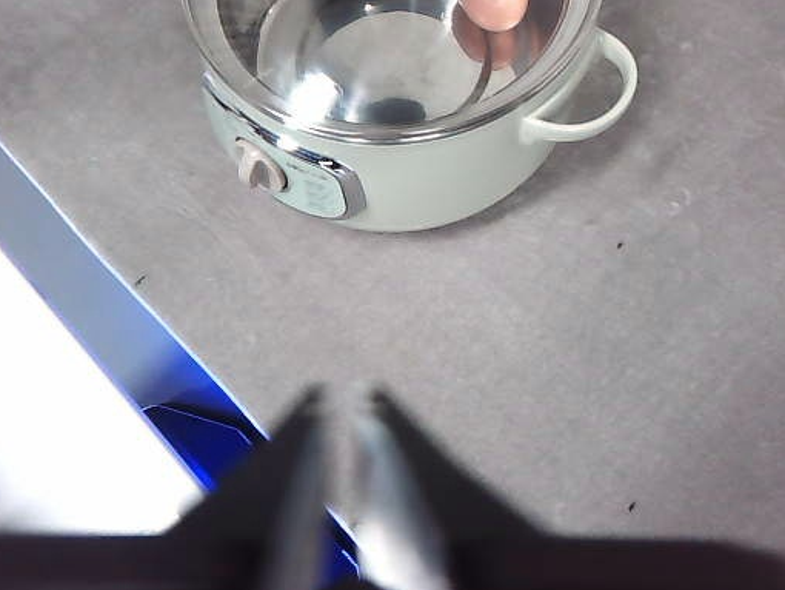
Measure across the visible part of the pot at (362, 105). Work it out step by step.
Real size ≈ 23.5 cm
Edge pixels: (205, 64), (634, 64)
Apparent size = 634 − 205 = 429 px
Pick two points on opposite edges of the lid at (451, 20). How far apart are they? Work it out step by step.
Real size ≈ 22.5 cm
Edge pixels: (190, 20), (594, 20)
Apparent size = 594 − 190 = 404 px
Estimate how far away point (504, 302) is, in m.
0.46
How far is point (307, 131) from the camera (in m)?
0.36
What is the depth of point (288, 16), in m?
0.50
